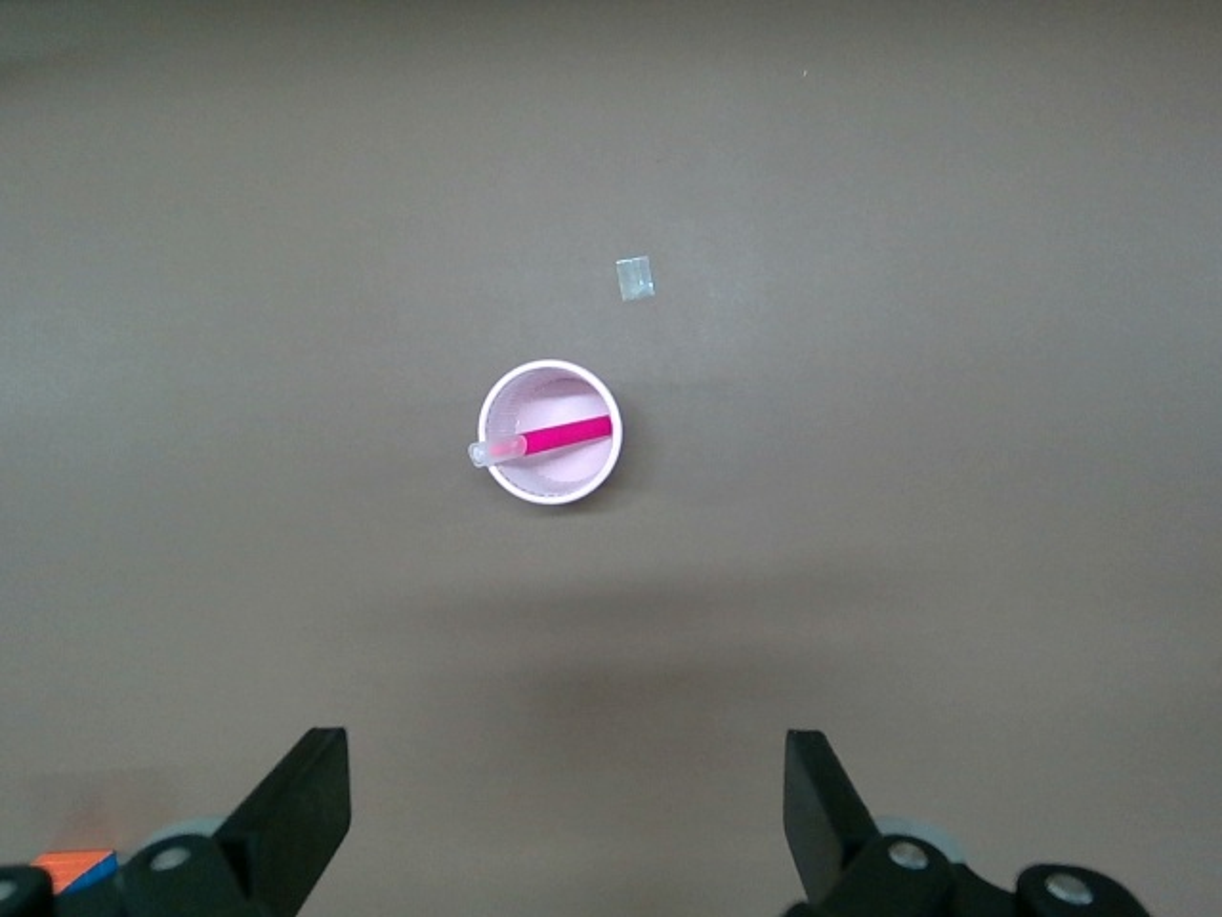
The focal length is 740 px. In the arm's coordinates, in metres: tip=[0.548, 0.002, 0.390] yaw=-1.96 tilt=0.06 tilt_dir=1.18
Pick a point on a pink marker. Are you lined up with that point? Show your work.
Pink marker: pixel (569, 434)
Where the gripper would land: (635, 504)
Gap right in the picture ≈ -0.045 m
Gap up in the picture ≈ 0.054 m
Picture right, in the arm's axes = (cos(yaw), sin(yaw)) = (cos(-1.96), sin(-1.96)) = (-0.379, -0.925)
Picture up, in the arm's axes = (-sin(yaw), cos(yaw)) = (0.925, -0.379)
Move = gap right × picture right + gap up × picture up = -0.045 × (-0.379, -0.925) + 0.054 × (0.925, -0.379) = (0.067, 0.021) m
Goal = tip + move = (0.548, 0.002) + (0.067, 0.021) = (0.615, 0.023) m
Length of the move = √(0.067² + 0.021²) = 0.070 m
Lined up (within 0.02 m)? 0.070 ≥ 0.02, so no
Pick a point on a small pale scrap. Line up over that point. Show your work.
Small pale scrap: pixel (634, 272)
Where the gripper would land: (635, 504)
Gap right in the picture ≈ 0.002 m
Gap up in the picture ≈ 0.169 m
Picture right, in the arm's axes = (cos(yaw), sin(yaw)) = (cos(-1.96), sin(-1.96)) = (-0.379, -0.925)
Picture up, in the arm's axes = (-sin(yaw), cos(yaw)) = (0.925, -0.379)
Move = gap right × picture right + gap up × picture up = 0.002 × (-0.379, -0.925) + 0.169 × (0.925, -0.379) = (0.156, -0.066) m
Goal = tip + move = (0.548, 0.002) + (0.156, -0.066) = (0.704, -0.064) m
Length of the move = √(0.156² + (-0.066)²) = 0.169 m
Lined up already (within 0.02 m)? 0.169 ≥ 0.02, so no
